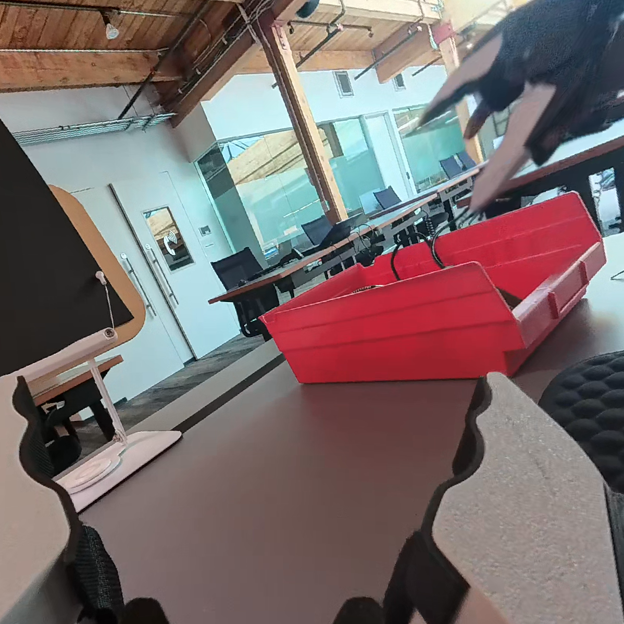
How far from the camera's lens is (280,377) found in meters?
0.613

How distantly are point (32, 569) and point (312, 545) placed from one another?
21.2cm

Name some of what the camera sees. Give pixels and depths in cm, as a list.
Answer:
- dark table [296, 481]: 31.2 cm

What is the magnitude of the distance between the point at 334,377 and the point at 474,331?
0.582ft

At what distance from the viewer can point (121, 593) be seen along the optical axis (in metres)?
0.240

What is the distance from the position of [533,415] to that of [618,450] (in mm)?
148

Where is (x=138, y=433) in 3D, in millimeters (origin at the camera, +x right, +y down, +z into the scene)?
(-273, 193, 598)

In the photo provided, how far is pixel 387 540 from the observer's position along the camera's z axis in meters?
0.221

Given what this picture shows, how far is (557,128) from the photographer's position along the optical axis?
14.96 inches

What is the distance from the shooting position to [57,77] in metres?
4.278

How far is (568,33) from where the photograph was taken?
0.368 metres

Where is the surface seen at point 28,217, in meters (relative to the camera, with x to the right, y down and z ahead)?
(-0.363, -0.115, 0.516)

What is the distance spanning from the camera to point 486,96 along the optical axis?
0.454 m

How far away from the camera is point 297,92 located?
4924mm
